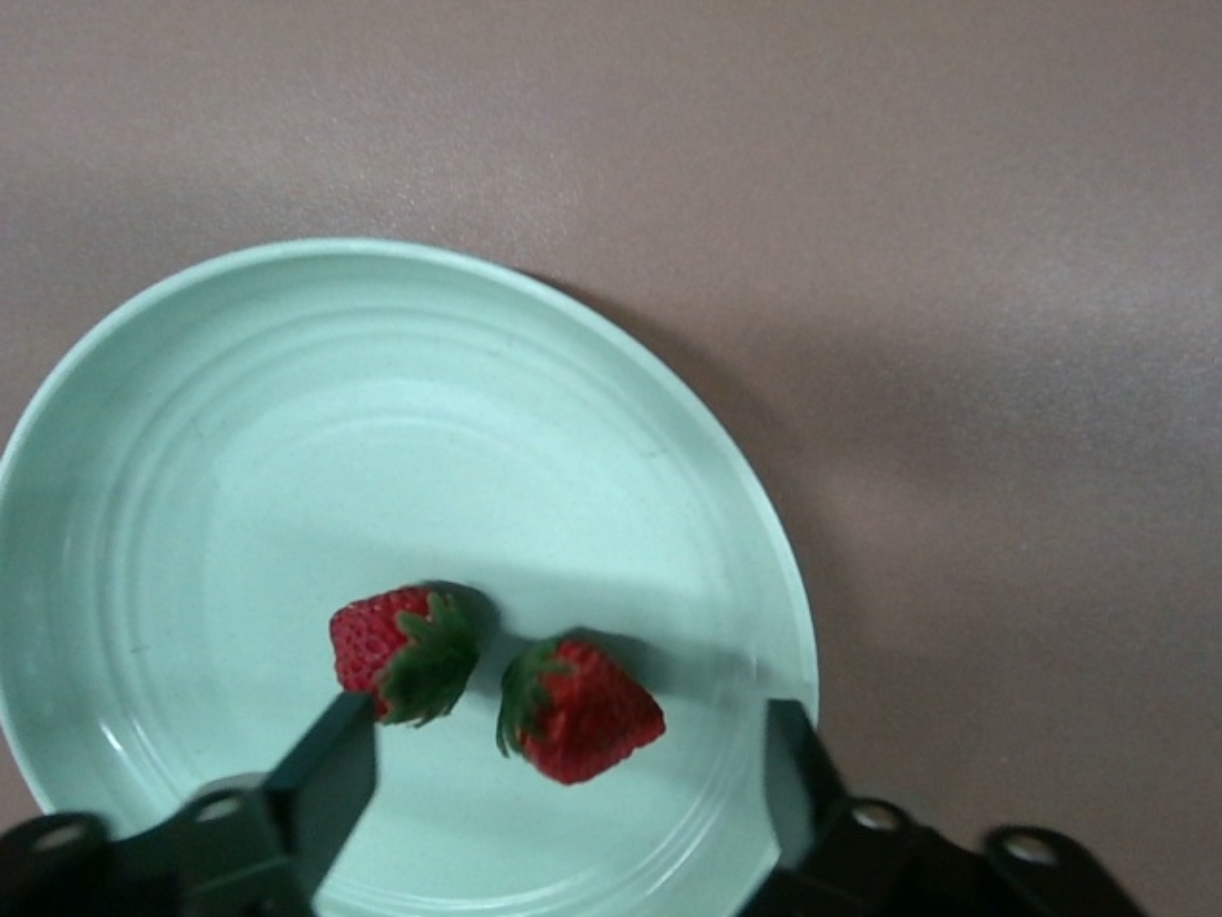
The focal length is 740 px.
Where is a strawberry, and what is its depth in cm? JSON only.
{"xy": [575, 717], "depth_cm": 16.5}
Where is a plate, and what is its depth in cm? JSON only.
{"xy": [312, 425], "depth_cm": 18.1}
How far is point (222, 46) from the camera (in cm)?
16.9
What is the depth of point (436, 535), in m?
0.184
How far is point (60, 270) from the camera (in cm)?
18.5
